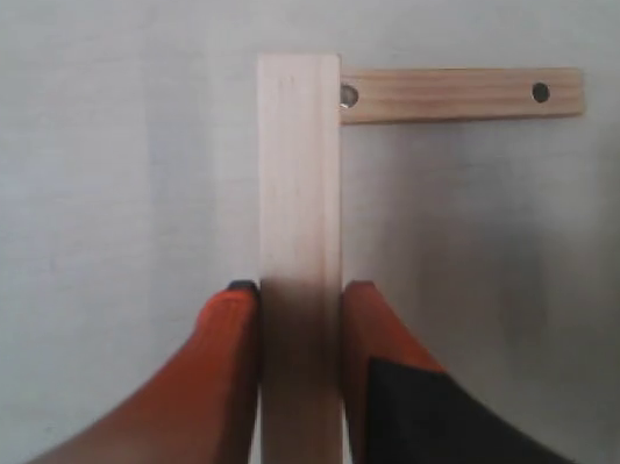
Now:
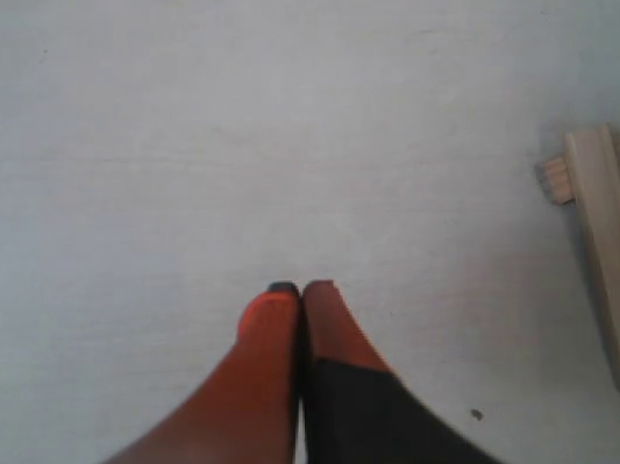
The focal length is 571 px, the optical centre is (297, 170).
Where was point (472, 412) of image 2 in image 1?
hidden
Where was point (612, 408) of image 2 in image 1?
hidden
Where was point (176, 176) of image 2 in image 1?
out of view
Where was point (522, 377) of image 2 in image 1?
hidden
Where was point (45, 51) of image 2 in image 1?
out of view
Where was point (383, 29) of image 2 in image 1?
out of view
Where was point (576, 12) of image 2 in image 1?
out of view
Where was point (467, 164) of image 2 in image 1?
[171, 66]
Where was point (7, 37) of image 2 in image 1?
out of view
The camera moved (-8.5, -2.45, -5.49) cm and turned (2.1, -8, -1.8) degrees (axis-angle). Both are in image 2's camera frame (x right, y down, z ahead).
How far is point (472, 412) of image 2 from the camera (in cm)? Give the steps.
Match in image 1: hidden, so can't triangulate
Depth by eye ≈ 23.1 cm
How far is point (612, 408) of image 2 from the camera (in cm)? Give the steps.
Match in image 1: hidden, so can't triangulate
Depth by eye ≈ 23.9 cm
